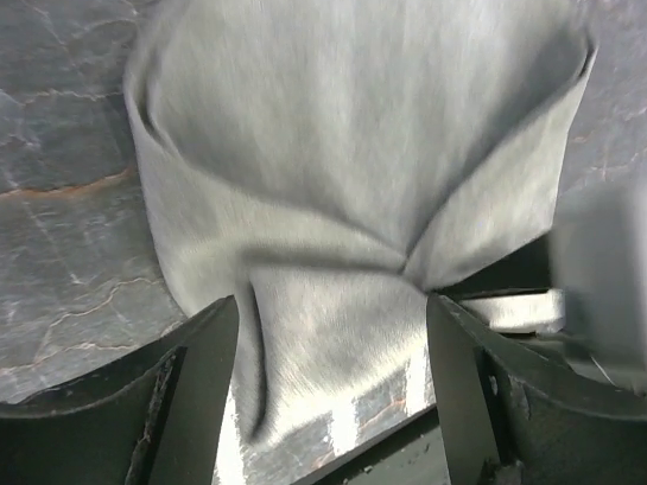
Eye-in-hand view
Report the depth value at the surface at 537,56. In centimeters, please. 25.6 centimeters or so.
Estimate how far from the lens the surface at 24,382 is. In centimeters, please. Maybe 16.1 centimeters.
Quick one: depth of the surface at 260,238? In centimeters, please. Looks like 19.3 centimeters.
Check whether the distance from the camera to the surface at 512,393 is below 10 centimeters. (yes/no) yes
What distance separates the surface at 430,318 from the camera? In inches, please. 5.7 inches, roughly.
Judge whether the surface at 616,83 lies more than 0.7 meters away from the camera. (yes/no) no
